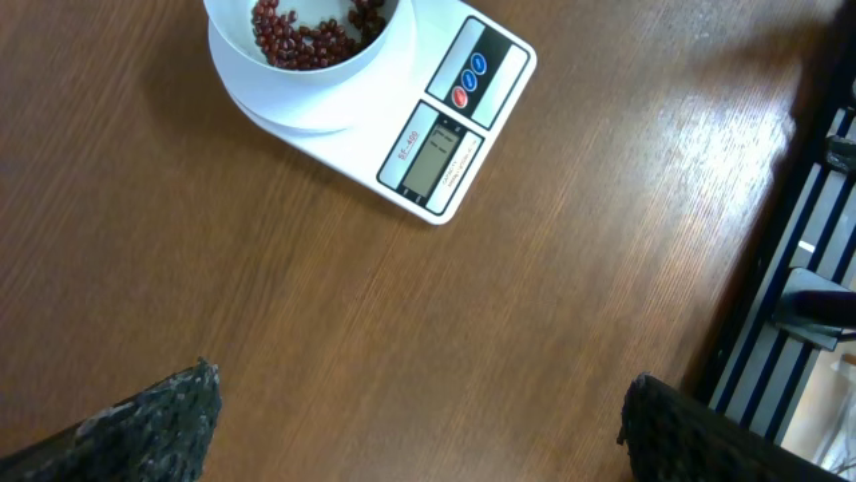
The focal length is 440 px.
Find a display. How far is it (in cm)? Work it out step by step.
Position in the image: (442, 142)
Edge pixels: (414, 190), (449, 130)
Span in pixels = √((449 - 414)² + (190 - 130)²) = 69 px
Physical span ≈ 5.1 cm
Distance = focal length · physical span / span in pixels = 440 · 5.1 / 69 = 32.5 cm
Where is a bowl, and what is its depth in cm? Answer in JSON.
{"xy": [236, 32], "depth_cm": 26.3}
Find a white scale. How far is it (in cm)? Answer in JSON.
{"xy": [399, 126], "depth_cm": 31.2}
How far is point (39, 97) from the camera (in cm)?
33.2
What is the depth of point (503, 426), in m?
0.326
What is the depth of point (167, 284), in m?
0.326
